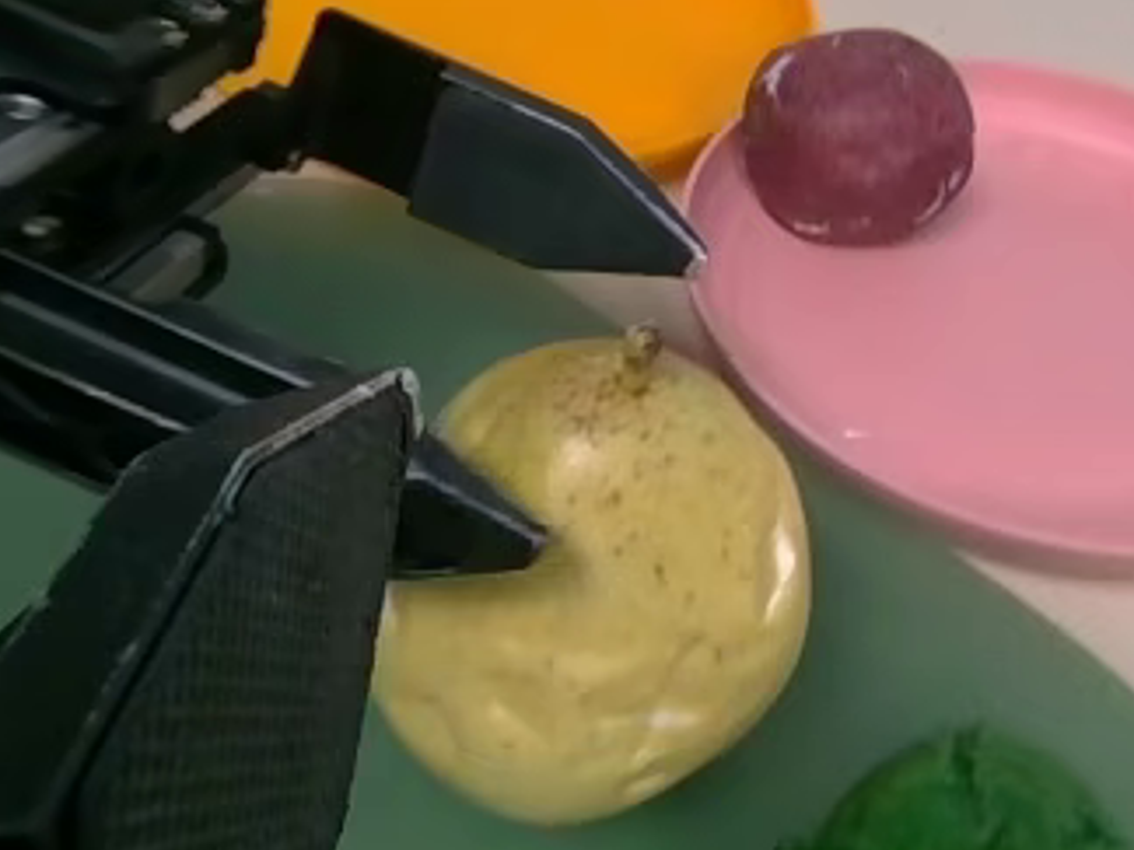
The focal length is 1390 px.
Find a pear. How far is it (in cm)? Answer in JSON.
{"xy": [561, 687], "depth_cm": 19.1}
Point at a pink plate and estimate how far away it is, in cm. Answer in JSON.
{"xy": [1114, 369], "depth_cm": 35.4}
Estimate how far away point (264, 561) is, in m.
0.07
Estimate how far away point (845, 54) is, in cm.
35.7
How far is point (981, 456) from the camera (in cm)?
32.3
